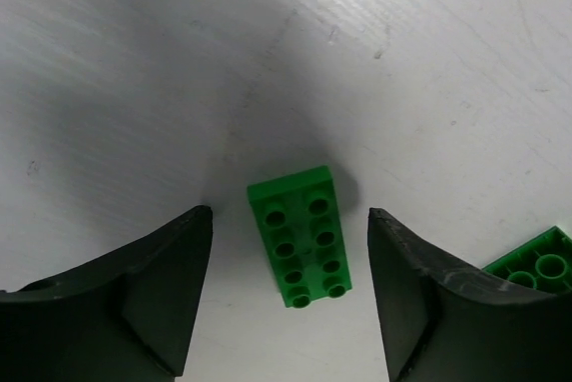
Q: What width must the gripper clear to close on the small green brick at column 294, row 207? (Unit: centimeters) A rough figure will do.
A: 3
